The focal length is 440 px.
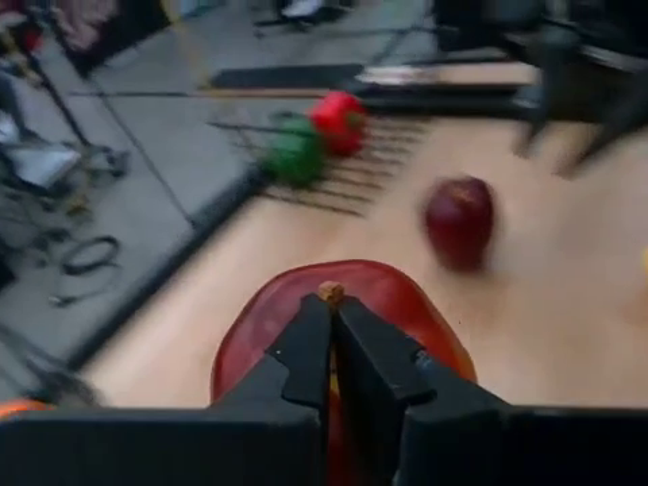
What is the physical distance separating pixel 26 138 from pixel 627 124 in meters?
3.456

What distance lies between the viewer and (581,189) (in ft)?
1.576

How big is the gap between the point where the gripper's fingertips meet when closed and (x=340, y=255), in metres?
0.376

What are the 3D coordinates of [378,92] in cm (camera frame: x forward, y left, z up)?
(74.3, -8.9, 25.2)

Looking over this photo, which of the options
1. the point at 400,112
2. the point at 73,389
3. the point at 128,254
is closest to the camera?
the point at 73,389

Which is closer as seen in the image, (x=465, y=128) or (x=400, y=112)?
(x=465, y=128)

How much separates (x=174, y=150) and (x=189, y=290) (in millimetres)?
2694

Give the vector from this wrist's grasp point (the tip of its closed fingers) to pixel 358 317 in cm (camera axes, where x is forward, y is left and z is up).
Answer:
(-1.8, -0.6, 0.5)

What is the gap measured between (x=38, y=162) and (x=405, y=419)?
10.992 ft

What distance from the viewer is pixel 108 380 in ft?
1.372

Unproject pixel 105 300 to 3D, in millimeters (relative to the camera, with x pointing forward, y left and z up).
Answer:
(1877, 976, -257)

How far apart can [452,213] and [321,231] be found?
17.9cm

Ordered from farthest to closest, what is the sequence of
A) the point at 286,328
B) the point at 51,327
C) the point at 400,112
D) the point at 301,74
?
the point at 301,74 > the point at 51,327 > the point at 400,112 > the point at 286,328

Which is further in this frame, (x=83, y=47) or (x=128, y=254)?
(x=83, y=47)

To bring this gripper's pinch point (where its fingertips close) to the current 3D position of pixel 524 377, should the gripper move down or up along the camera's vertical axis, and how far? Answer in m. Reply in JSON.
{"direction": "down", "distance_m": 0.081}

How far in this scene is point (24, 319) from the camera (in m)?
1.903

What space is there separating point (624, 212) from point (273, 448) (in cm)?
50.4

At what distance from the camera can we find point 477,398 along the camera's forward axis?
0.061 metres

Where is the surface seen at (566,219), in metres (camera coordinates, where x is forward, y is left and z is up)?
(0.453, -0.240, 0.023)

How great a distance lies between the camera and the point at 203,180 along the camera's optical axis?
2.523 m

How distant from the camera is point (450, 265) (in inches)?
16.33

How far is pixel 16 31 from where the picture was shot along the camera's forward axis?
8.011 feet

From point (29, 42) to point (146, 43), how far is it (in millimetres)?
2881

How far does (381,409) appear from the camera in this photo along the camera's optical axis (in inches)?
2.73

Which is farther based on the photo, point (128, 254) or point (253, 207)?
point (128, 254)

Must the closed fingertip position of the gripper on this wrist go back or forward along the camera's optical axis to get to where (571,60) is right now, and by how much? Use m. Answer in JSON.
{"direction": "forward", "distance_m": 0.205}

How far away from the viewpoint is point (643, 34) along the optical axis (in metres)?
0.287
